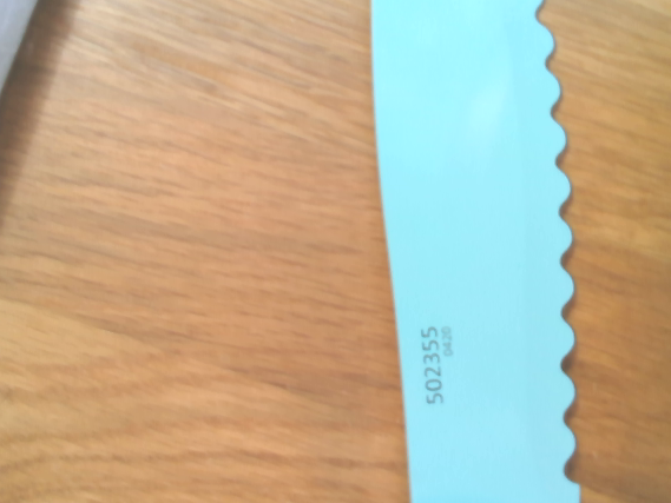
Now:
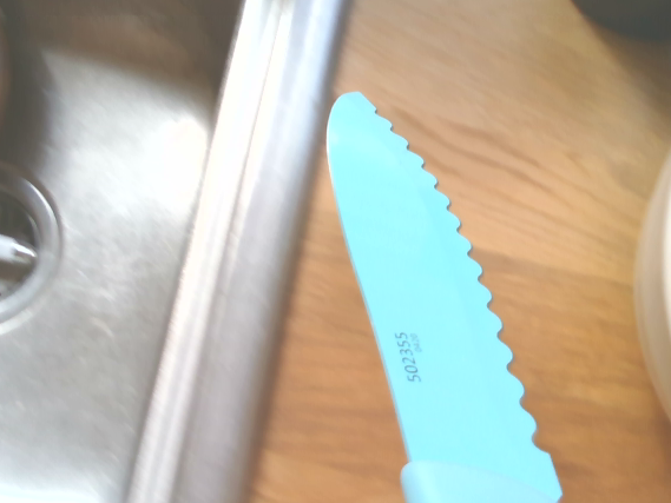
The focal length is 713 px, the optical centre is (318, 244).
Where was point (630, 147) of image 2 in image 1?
out of view
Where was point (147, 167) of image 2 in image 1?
out of view
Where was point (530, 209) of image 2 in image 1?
out of view
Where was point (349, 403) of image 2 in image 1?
[172, 229]
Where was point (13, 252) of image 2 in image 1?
out of view
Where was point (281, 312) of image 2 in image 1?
[48, 41]
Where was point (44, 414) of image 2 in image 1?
out of view
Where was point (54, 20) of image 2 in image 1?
out of view
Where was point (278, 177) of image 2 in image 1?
out of view
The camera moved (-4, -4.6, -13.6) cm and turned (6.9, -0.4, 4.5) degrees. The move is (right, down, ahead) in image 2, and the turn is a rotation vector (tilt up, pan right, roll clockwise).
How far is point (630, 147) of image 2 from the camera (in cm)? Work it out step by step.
In image 1: out of view, so can't triangulate
Depth ≈ 29.4 cm
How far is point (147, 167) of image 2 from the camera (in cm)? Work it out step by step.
In image 1: out of view, so can't triangulate
Depth ≈ 47.9 cm
